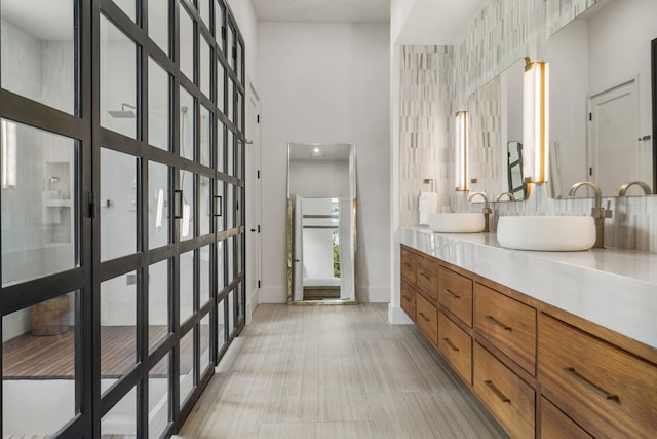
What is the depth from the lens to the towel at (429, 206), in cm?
358.0
